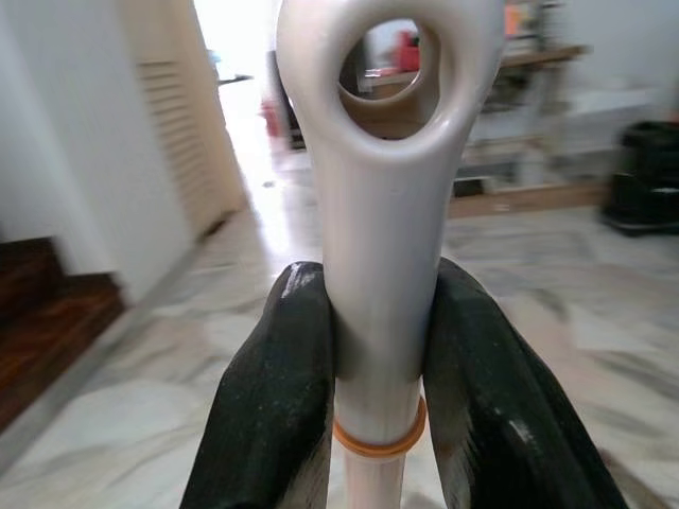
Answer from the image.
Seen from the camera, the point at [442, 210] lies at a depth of 6.9 centimeters.
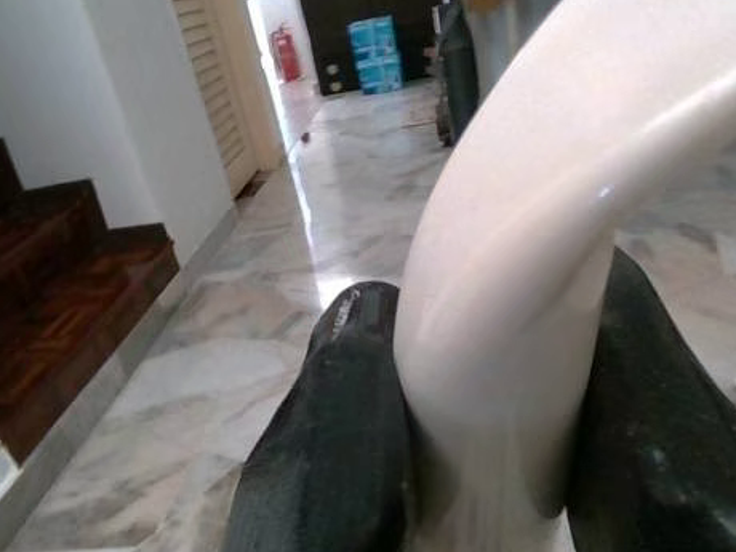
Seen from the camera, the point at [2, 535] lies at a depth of 114.9 centimeters.
